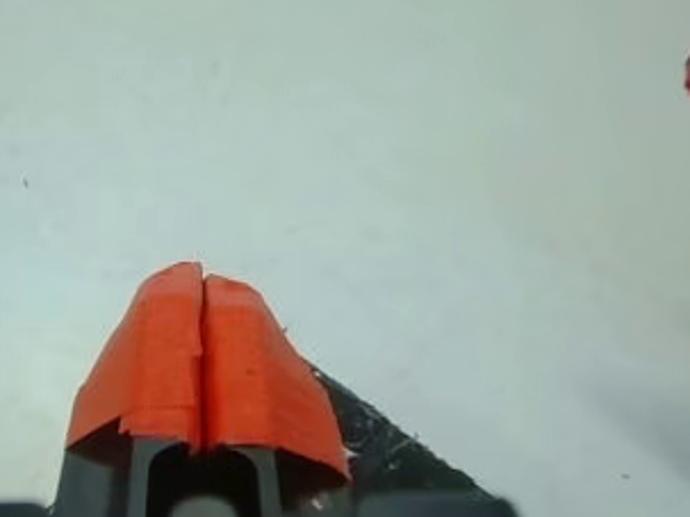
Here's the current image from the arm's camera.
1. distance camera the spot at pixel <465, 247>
~23.5 centimetres.
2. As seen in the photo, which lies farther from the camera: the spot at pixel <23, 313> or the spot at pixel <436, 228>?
The spot at pixel <436, 228>.
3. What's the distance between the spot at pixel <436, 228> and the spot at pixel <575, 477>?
~9.6 centimetres.
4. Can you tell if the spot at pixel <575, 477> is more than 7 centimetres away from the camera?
Yes.
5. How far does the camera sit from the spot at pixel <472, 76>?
~35.7 centimetres.
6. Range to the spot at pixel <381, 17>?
~39.0 centimetres.
